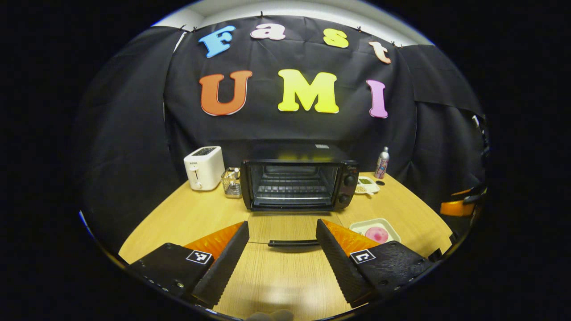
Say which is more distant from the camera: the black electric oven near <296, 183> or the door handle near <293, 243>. The black electric oven is more distant.
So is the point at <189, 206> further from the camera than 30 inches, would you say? no
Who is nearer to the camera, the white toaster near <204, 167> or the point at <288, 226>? The point at <288, 226> sits closer.
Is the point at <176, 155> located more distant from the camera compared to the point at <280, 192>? yes
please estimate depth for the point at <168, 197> Close to 16.5 inches.
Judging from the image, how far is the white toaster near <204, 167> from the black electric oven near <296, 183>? About 13.8 inches apart.
